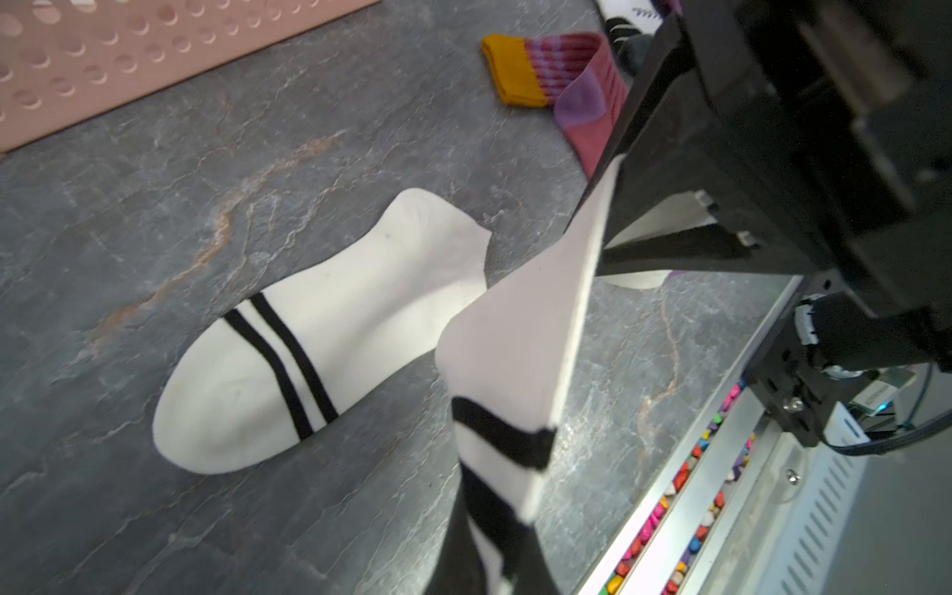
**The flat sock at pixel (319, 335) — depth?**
186 millimetres

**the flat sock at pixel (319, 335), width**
78 millimetres

